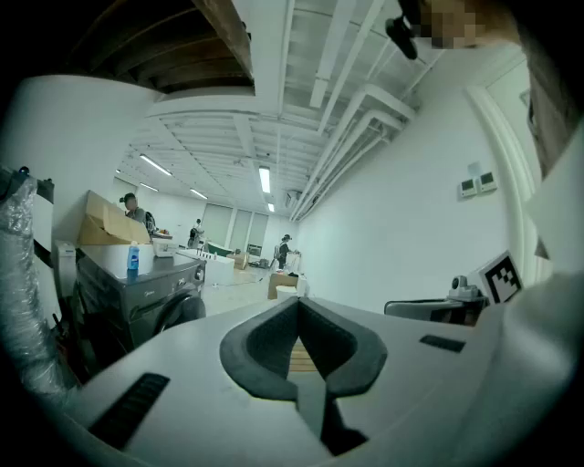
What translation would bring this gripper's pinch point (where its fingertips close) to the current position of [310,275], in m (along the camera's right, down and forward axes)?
(0.342, 0.938, 2.868)

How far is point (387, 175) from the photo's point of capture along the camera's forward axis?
1119 mm

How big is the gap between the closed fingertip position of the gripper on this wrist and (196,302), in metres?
0.852

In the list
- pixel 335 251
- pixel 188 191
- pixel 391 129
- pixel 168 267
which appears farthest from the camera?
pixel 188 191

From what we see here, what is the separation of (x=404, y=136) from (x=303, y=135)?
4.322ft

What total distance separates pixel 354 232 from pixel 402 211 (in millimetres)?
729

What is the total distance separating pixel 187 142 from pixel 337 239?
342.8 centimetres

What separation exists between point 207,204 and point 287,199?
323.3cm

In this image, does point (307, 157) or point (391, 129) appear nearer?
point (391, 129)

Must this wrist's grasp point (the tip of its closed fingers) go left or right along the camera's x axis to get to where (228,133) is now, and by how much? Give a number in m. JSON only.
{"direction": "left", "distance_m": 1.101}

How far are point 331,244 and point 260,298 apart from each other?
2041mm

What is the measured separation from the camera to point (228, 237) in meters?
4.810

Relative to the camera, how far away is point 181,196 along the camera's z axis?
4.478 meters

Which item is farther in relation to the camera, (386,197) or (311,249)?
(311,249)

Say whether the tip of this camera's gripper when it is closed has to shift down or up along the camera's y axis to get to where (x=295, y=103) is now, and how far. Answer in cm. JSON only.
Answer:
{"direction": "up", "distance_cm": 130.8}

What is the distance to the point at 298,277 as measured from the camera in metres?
3.032

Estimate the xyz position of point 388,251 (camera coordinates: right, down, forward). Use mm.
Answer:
(765, 162, 1000)

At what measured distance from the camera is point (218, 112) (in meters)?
1.155

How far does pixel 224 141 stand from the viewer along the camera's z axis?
6.805 ft

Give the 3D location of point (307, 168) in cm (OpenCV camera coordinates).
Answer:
(25.5, -125.5, 257.2)

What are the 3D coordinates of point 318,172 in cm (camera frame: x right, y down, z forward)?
(37.1, -91.8, 203.1)

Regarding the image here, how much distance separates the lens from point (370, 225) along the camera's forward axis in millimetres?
1300

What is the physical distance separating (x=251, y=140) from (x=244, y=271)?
435.2 centimetres

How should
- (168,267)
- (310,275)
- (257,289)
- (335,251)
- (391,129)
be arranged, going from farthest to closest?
(257,289), (310,275), (335,251), (391,129), (168,267)

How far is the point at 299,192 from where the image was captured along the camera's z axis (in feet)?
12.557

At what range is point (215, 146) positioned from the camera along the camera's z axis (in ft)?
7.262

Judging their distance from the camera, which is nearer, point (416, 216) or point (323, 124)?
point (416, 216)
